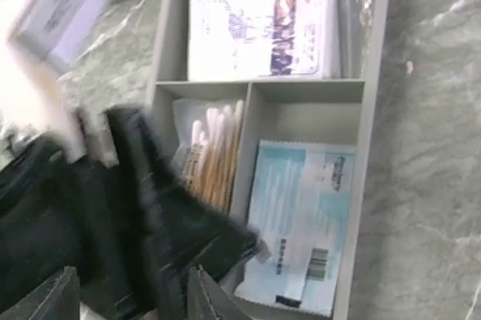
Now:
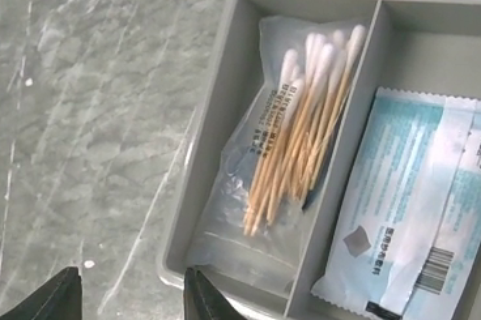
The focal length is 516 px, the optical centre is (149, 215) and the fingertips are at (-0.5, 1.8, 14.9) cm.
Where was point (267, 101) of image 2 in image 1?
[184, 157]
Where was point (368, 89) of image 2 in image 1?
[253, 142]
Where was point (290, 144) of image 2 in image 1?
[205, 186]
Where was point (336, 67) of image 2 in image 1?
[229, 129]
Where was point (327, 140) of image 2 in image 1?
[230, 181]
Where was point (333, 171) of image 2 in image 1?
[236, 203]
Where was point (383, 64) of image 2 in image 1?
[260, 124]
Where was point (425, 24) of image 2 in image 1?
[283, 96]
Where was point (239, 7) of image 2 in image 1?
[157, 94]
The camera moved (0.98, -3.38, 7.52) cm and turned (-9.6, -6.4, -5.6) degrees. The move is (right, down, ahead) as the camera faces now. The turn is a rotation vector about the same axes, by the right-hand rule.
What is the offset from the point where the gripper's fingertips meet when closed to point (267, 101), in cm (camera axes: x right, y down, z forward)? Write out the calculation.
In image 1: (184, 157)
Lens distortion: small
Corrected for the turn = (184, 157) rotated by (9.6, 6.4, 5.6) degrees = (255, 72)
Disparity in y = 72 − 101 = -29 px
Pixels from centre = 72 − 215 = -143 px
Depth = (focal length × move down − pixels from centre × move ahead) ÷ disparity = (516 × (-3.38) − (-143) × 7.52) ÷ (-29) = (-1744.08 − (-1075.36)) ÷ (-29) = -668.72 ÷ (-29) = 23.1 cm
Right of the camera = (x − centre x) × depth ÷ focal length = (267 − 149) × 23.1 ÷ 516 = 5.3 cm
Down from the camera = (y − centre y) × depth ÷ focal length = (101 − 215) × 23.1 ÷ 516 = -5.1 cm
From the fingertips = (right, down, depth) − fingertips = (5.3, -5.1, 23.1) − (-0.5, 1.8, 14.9) = (5.8, -6.9, 8.2) cm
Is that point where the fingertips would close? no
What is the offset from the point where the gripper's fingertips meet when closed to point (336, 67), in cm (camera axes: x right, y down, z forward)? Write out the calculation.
In image 1: (229, 129)
Lens distortion: small
Corrected for the turn = (229, 129) rotated by (9.6, 6.4, 5.6) degrees = (307, 45)
Disparity in x = 307 − 336 = -29 px
Pixels from centre = 307 − 149 = 158 px
Depth = (focal length × move right − pixels from centre × move ahead) ÷ disparity = (516 × 0.98 − 158 × 7.52) ÷ (-29) = (505.68 − 1188.16) ÷ (-29) = -682.48 ÷ (-29) = 23.5 cm
Right of the camera = (x − centre x) × depth ÷ focal length = (336 − 149) × 23.5 ÷ 516 = 8.5 cm
Down from the camera = (y − centre y) × depth ÷ focal length = (67 − 215) × 23.5 ÷ 516 = -6.7 cm
From the fingertips = (right, down, depth) − fingertips = (8.5, -6.7, 23.5) − (-0.5, 1.8, 14.9) = (9.0, -8.5, 8.6) cm
Is that point where the fingertips would close? no
